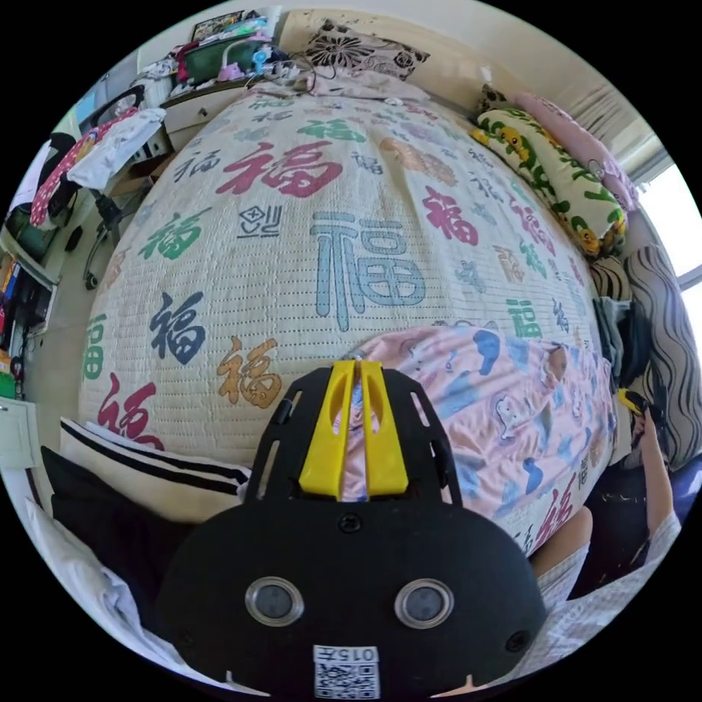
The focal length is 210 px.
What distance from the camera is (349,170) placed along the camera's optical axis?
0.924 ft

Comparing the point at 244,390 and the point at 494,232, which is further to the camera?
the point at 494,232

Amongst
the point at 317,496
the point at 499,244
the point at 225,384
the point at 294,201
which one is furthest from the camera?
the point at 499,244

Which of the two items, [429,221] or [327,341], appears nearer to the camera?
[327,341]

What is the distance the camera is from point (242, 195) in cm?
23.7

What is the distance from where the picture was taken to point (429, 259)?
26.4 centimetres

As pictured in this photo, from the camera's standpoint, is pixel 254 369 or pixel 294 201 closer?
pixel 254 369

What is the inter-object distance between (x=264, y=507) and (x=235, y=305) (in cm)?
20.0

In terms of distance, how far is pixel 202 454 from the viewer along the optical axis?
16.1 centimetres

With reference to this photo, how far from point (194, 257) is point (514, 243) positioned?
0.569 m

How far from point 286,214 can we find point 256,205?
5.2cm

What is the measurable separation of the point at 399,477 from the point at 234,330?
0.197 meters

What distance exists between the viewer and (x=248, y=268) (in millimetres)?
209

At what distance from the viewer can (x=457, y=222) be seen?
1.000ft

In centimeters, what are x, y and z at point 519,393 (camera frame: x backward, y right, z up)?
(-25.2, 25.2, -6.2)

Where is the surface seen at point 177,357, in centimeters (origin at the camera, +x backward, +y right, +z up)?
(-17.6, -17.9, -0.6)

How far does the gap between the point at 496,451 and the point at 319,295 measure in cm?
29.7

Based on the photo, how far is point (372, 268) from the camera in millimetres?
241

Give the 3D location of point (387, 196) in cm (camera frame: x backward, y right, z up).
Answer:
(-28.0, 5.7, 24.4)

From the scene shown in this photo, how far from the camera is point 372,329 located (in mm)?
223

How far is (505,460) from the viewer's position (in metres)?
0.221

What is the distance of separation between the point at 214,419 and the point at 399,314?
223mm

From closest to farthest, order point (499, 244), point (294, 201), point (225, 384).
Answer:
point (225, 384)
point (294, 201)
point (499, 244)
